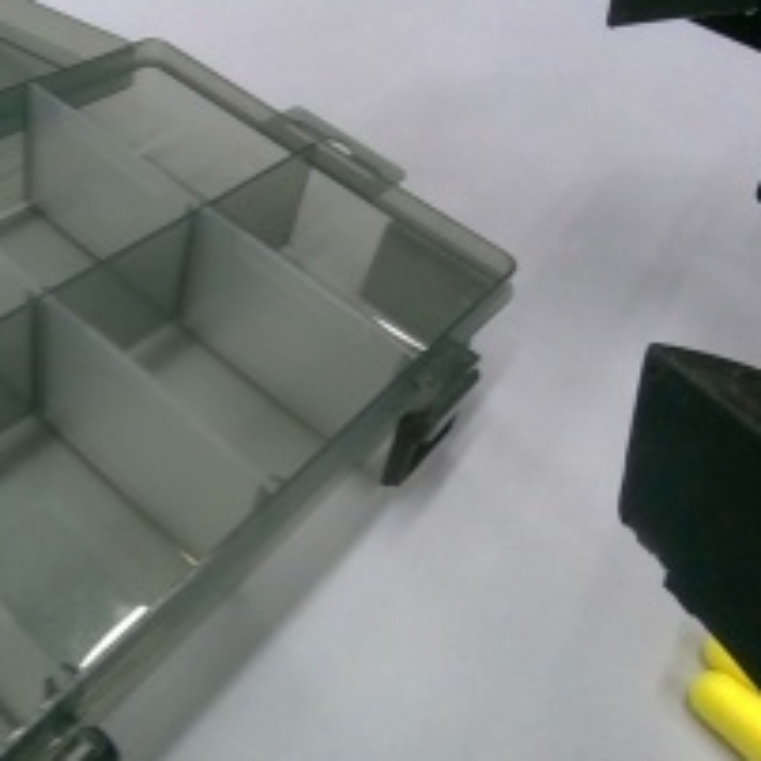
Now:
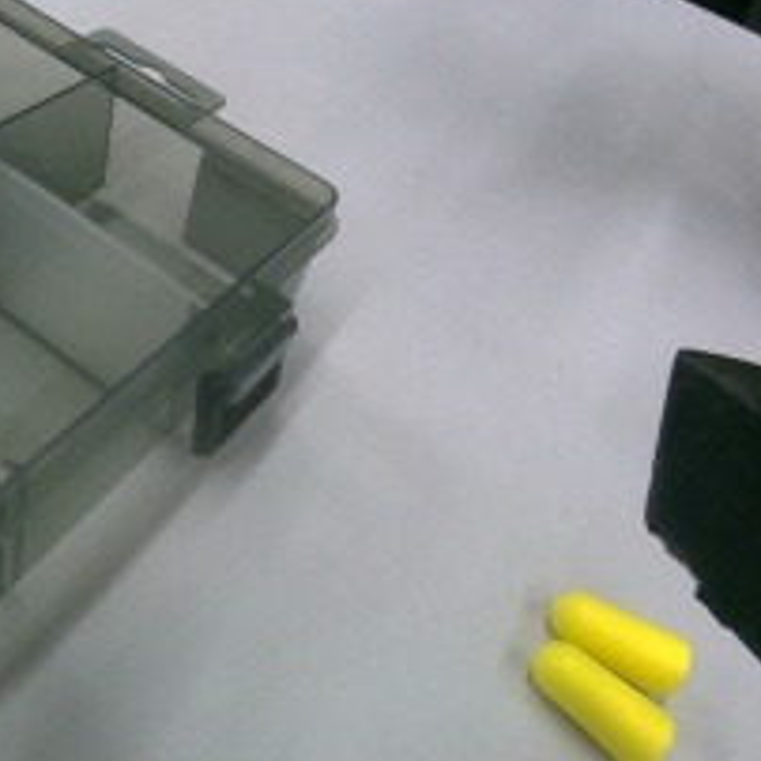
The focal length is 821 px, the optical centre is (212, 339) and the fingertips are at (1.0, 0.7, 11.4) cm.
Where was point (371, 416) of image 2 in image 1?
[532, 460]
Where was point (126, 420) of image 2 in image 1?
[352, 448]
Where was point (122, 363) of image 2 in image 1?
[329, 400]
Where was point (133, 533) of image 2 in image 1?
[332, 549]
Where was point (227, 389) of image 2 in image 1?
[425, 429]
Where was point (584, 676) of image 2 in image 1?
[739, 705]
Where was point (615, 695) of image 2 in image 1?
out of view
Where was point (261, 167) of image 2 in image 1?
[445, 236]
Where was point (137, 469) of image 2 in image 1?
[335, 493]
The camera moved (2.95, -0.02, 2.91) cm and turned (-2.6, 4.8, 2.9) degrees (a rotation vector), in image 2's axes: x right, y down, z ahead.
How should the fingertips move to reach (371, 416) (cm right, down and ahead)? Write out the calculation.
Same point in image 1: (532, 460)
Lens distortion: small
With the camera's turn undone = (532, 460) rotated by (2.6, -4.8, -2.9) degrees = (458, 405)
Disparity in x = 458 - 371 = 87 px
Pixels from centre = 458 - 212 = 246 px
Depth = (focal length * move right - pixels from centre * move ahead) / disparity = (821 * 2.95 - 246 * 2.91) / 87 = (2421.95 - 715.86) / 87 = 1706.09 / 87 = 19.6 cm
Right of the camera = (x - centre x) * depth / focal length = (371 - 212) * 19.6 / 821 = 3.8 cm
Down from the camera = (y - centre y) * depth / focal length = (416 - 339) * 19.6 / 821 = 1.8 cm
From the fingertips = (right, down, depth) - fingertips = (3.8, 1.8, 19.6) - (1.0, 0.7, 11.4) = (2.8, 1.1, 8.2) cm
Would closing now pinch that exact spot? no
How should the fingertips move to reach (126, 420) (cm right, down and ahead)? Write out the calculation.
Same point in image 1: (352, 448)
Lens distortion: small
With the camera's turn undone = (352, 448) rotated by (2.6, -4.8, -2.9) degrees = (286, 404)
Disparity in x = 286 - 126 = 160 px
Pixels from centre = 286 - 212 = 74 px
Depth = (focal length * move right - pixels from centre * move ahead) / disparity = (821 * 2.95 - 74 * 2.91) / 160 = (2421.95 - 215.34) / 160 = 2206.61 / 160 = 13.8 cm
Right of the camera = (x - centre x) * depth / focal length = (126 - 212) * 13.8 / 821 = -1.4 cm
Down from the camera = (y - centre y) * depth / focal length = (420 - 339) * 13.8 / 821 = 1.4 cm
From the fingertips = (right, down, depth) - fingertips = (-1.4, 1.4, 13.8) - (1.0, 0.7, 11.4) = (-2.4, 0.7, 2.4) cm
Would closing now pinch that exact spot? no
